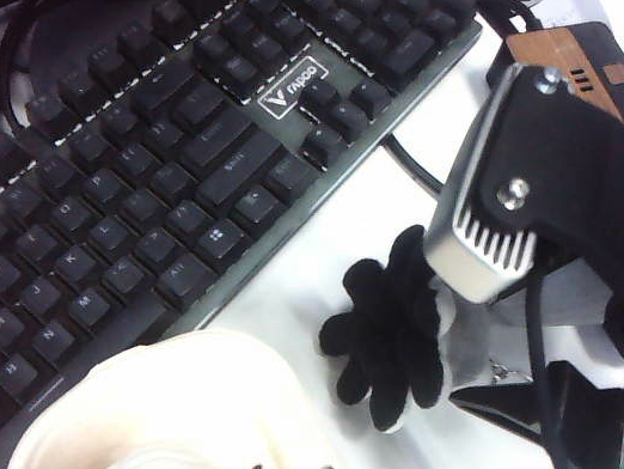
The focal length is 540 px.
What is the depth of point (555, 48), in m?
0.319
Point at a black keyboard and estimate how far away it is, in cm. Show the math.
Position in the image: (178, 154)
Endpoints: (39, 97), (234, 292)
Span in pixels = √((234 - 39)² + (292 - 97)²) = 276 px
Actual span ≈ 13.2 cm
Distance = focal length · actual span / span in pixels = 540 · 13.2 / 276 = 25.8 cm
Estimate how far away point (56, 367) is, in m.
0.226
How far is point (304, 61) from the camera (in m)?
0.301
